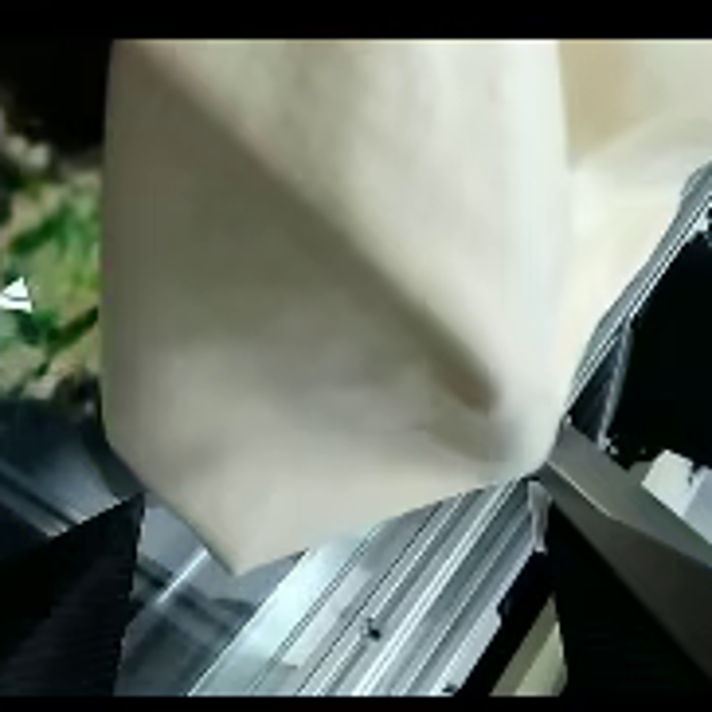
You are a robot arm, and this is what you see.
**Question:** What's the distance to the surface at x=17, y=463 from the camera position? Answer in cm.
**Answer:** About 18.0 cm

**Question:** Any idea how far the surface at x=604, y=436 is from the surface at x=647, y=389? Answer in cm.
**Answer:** About 5.0 cm

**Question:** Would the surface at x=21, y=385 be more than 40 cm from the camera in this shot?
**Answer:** No

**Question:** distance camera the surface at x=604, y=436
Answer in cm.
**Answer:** About 64.8 cm

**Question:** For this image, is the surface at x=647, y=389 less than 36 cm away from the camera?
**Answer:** No

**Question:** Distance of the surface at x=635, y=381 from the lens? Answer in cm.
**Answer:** About 61.8 cm

